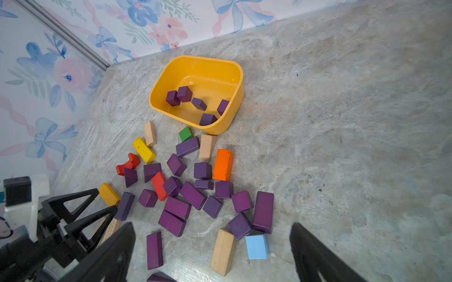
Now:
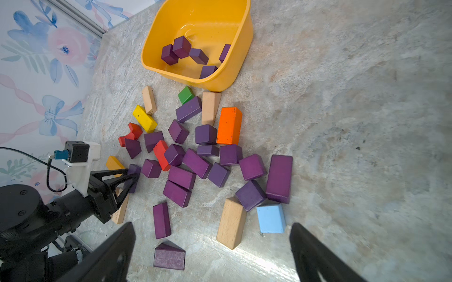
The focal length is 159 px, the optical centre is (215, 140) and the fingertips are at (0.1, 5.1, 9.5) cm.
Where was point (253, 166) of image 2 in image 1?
[243, 200]
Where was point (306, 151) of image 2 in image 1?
[284, 190]
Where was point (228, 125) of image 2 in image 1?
[223, 164]
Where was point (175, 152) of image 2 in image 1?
[174, 184]
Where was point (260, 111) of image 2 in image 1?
[248, 155]
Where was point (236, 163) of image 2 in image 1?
[229, 197]
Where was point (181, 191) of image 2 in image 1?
[176, 221]
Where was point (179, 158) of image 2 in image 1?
[177, 189]
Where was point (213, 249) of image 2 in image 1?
[204, 278]
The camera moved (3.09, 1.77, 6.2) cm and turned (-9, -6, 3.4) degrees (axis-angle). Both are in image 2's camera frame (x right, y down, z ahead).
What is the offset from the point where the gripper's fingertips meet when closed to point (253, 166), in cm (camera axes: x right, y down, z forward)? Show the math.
Same point in image 1: (243, 200)
Lens distortion: small
Without the rotation = (243, 200) rotated by (9, 6, -3.4) degrees = (262, 172)
Disparity in x = 262 - 253 = 9 px, too small to triangulate
Estimated depth ≈ 25.0 cm
Right of the camera ≈ 5.9 cm
Down from the camera ≈ 3.7 cm
From the fingertips = (right, down, depth) - fingertips = (5.9, 3.7, 25.0) - (0.1, 5.1, 9.5) = (5.8, -1.4, 15.5) cm
Would the fingertips close on that exact spot? no
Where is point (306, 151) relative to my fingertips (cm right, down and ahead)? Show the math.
Same point in image 1: (284, 190)
Lens distortion: small, but non-square pixels can throw off triangulation
Estimated depth ≈ 24.3 cm
Right of the camera = (x - centre x) × depth / focal length = (306 - 215) × 24.3 / 159 = 13.9 cm
Down from the camera = (y - centre y) × depth / focal length = (151 - 140) × 24.3 / 159 = 1.7 cm
From the fingertips = (right, down, depth) - fingertips = (13.9, 1.7, 24.3) - (0.1, 5.1, 9.5) = (13.8, -3.4, 14.8) cm
Would the fingertips close on that exact spot? no
